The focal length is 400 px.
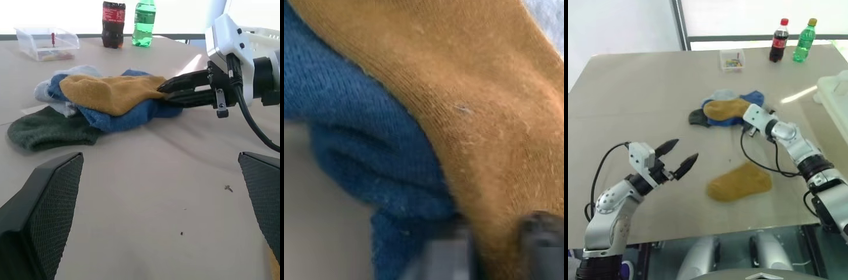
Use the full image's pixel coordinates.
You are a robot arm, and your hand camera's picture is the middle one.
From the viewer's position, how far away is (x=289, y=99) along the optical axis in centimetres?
9.2

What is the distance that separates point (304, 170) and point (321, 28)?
4.1cm

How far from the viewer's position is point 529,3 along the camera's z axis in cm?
15.9

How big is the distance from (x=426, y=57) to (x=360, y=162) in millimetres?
32

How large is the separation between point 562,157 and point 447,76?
37 millimetres

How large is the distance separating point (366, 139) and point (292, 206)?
3.4cm

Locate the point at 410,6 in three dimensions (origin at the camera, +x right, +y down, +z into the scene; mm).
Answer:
(-3, -36, 114)

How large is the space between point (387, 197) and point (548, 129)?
47mm

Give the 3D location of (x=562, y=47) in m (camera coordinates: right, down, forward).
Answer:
(0.057, -0.038, 0.164)

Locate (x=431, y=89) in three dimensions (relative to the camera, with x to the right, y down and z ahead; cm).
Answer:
(0.2, -1.1, 9.5)

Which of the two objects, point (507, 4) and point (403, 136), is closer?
point (403, 136)

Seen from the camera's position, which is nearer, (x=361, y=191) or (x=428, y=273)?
(x=428, y=273)

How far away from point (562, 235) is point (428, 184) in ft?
0.107

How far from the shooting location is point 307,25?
10.6cm

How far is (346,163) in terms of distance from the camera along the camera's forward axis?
102mm

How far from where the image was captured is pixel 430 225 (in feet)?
0.315

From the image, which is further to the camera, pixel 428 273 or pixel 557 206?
pixel 557 206

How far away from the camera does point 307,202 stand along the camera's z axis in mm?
115

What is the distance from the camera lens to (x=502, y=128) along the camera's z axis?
0.326ft

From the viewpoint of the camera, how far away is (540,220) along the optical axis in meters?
0.089

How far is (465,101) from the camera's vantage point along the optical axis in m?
0.097
